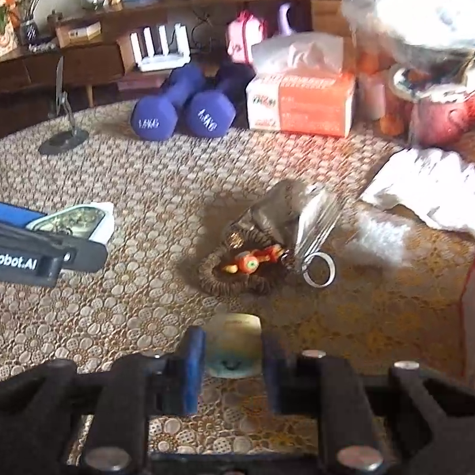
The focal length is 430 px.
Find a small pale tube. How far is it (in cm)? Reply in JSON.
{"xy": [234, 349], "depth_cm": 13.0}
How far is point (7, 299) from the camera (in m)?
0.373
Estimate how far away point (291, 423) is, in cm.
25.9
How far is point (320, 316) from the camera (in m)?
0.324
